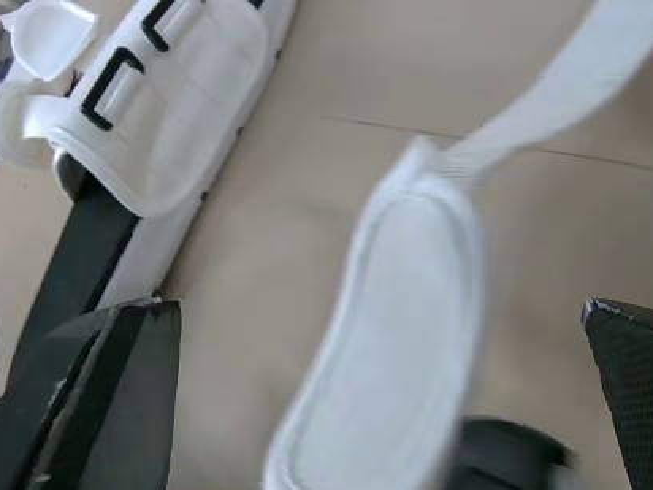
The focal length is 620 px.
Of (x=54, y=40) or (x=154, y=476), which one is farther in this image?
(x=54, y=40)

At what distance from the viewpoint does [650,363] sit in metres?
0.082

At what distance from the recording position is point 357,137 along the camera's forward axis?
0.796 feet

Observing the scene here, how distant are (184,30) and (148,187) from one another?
0.220 feet

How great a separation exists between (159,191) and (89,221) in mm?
55

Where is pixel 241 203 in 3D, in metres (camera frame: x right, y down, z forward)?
(-0.038, -0.018, 0.278)

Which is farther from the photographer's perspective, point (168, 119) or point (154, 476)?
point (168, 119)

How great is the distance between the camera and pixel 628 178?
0.521 ft

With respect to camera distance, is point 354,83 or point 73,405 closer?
point 73,405

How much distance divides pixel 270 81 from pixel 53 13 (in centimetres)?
14.2

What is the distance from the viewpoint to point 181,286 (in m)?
0.289

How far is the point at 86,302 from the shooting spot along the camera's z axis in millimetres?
274

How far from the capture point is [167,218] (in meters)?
0.275

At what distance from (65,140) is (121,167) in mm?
23

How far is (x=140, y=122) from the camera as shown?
255mm

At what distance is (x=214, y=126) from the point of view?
0.282 metres

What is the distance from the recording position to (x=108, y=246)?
0.278m

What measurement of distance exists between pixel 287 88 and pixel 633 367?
0.225 metres

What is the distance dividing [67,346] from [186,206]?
21.3 centimetres

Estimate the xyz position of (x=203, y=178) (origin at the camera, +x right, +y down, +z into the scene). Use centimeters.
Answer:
(-5.6, -3.0, 28.2)

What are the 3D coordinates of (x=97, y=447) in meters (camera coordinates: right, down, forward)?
(-0.023, 0.020, 0.061)
